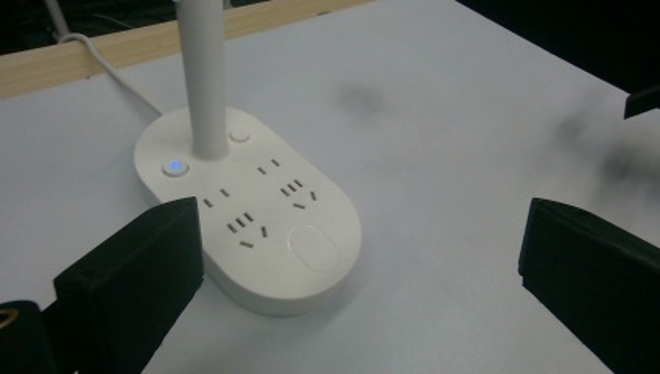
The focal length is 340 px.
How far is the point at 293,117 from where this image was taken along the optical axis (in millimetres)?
326

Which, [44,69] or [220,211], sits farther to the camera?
[44,69]

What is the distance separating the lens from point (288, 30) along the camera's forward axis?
0.420 metres

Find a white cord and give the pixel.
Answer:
(109, 66)

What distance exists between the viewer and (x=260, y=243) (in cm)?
20.3

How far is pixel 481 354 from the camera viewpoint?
0.224 meters

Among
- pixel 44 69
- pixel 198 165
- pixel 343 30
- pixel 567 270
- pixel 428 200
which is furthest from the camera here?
pixel 343 30

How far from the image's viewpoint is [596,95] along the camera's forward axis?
18.95 inches

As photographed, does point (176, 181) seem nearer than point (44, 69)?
Yes

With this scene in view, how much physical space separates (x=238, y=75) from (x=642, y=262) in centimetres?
34.8

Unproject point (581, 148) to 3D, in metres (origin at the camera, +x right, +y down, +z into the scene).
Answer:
(0.296, -0.045, 0.395)

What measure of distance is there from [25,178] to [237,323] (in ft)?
0.586

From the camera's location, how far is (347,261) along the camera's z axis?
0.685 feet

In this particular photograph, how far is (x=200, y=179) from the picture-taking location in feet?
0.725

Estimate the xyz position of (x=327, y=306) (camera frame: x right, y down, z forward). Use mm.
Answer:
(-2, 79, 223)

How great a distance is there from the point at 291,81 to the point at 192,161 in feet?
0.557

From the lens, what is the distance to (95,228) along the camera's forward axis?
22.0 centimetres

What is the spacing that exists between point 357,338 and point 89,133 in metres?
0.254

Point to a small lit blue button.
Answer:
[175, 167]
